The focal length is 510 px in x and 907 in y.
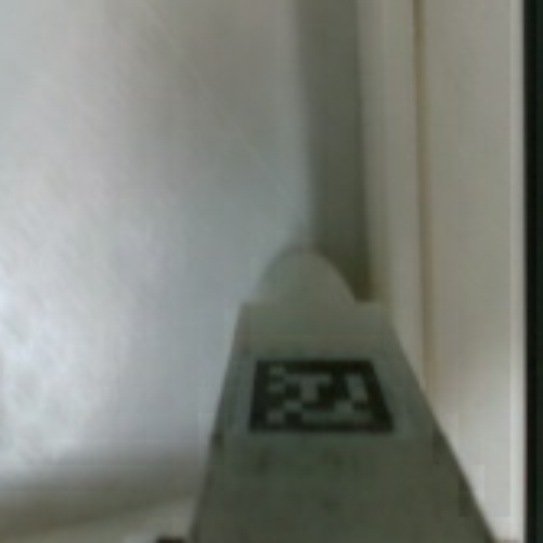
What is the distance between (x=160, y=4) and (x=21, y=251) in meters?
0.05

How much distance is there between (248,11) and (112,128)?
0.124 ft

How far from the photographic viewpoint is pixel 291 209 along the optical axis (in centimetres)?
13.4

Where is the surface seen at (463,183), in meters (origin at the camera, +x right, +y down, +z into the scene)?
(0.041, -0.011, 0.110)

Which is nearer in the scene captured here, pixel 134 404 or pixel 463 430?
pixel 463 430

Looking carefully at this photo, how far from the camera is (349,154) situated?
133mm

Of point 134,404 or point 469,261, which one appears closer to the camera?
point 469,261

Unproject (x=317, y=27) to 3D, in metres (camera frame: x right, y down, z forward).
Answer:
(0.011, -0.034, 0.129)

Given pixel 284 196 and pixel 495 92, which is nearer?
pixel 495 92

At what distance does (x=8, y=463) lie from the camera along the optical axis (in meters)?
0.14

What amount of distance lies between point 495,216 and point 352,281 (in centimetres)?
3.8

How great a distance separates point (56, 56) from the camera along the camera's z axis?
12.8cm

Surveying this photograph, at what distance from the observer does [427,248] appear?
0.11 meters

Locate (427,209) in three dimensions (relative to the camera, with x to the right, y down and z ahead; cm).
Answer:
(3.4, -0.7, 11.0)

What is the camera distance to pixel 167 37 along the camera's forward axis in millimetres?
128

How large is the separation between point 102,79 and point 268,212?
0.147ft

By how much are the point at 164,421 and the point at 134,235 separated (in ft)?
0.10

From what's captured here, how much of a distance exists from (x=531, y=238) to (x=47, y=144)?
0.418 feet

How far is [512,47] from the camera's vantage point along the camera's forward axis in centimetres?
10.7

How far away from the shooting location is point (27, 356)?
13.6 cm

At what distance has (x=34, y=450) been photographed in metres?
0.14
